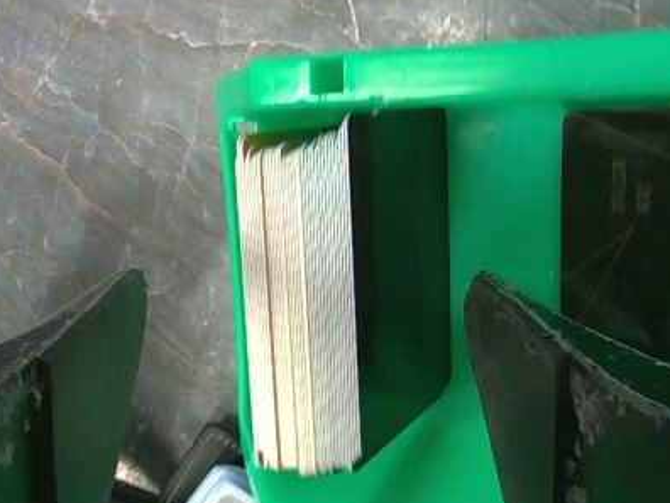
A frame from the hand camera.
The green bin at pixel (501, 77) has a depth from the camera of 11 centimeters.
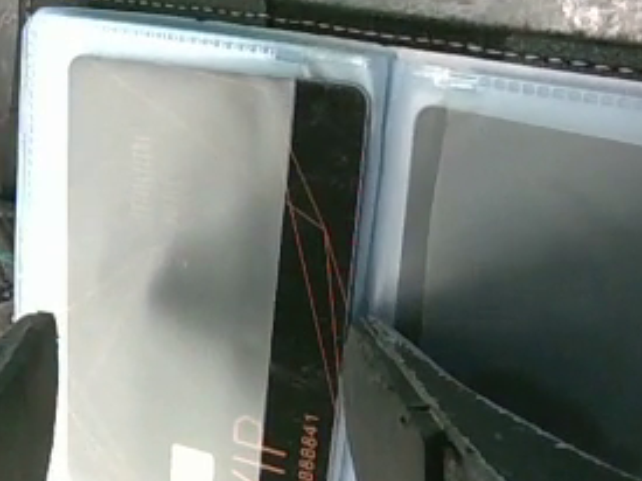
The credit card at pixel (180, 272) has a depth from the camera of 16 centimeters.
